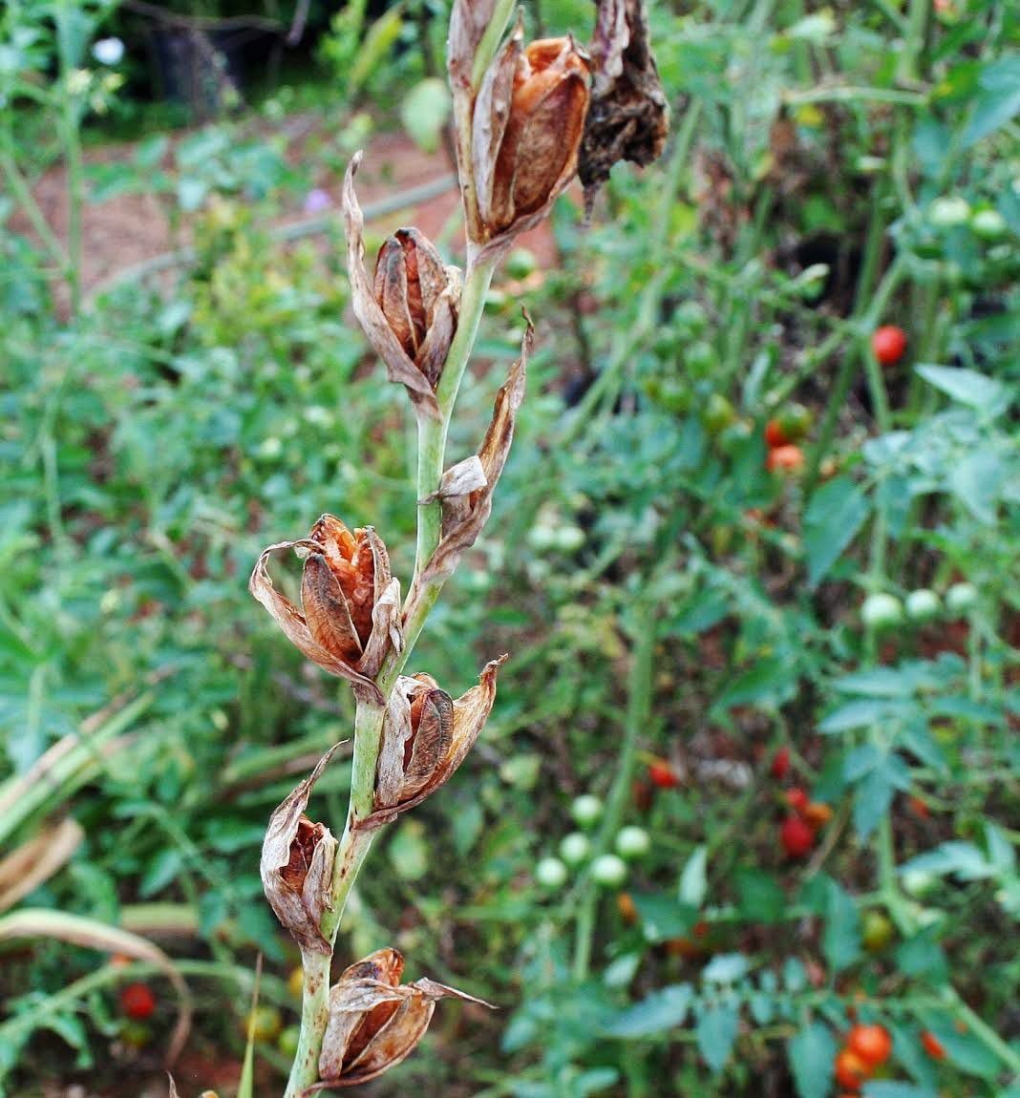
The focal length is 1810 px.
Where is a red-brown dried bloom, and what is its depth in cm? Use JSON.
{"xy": [526, 134], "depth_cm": 28.6}
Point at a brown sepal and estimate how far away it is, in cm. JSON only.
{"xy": [371, 306], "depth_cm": 29.1}
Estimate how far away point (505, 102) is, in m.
0.28
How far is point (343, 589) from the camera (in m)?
0.30
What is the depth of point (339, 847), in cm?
30.5
